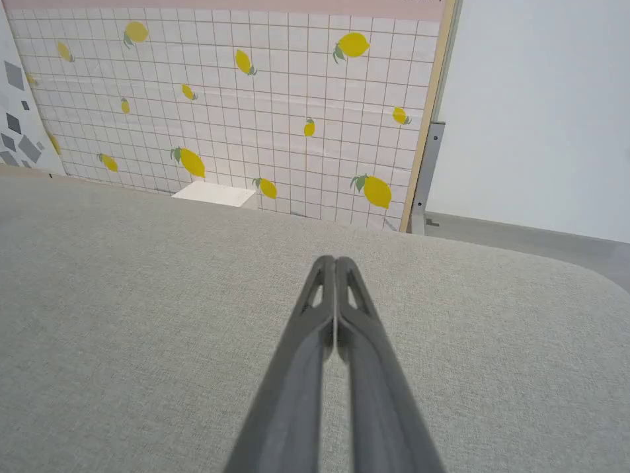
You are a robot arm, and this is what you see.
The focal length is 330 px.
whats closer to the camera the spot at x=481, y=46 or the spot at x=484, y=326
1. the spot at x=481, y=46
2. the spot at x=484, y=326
2. the spot at x=484, y=326

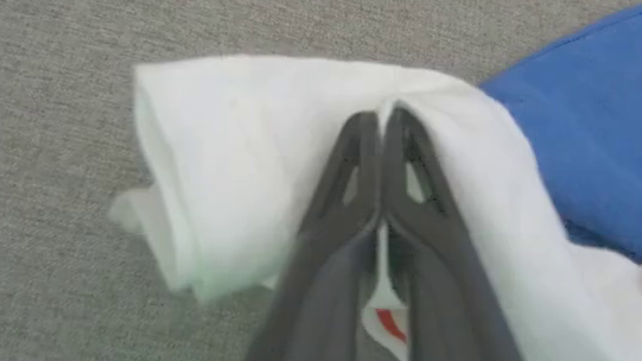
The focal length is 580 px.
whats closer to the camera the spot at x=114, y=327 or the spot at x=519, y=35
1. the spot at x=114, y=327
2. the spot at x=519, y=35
1. the spot at x=114, y=327

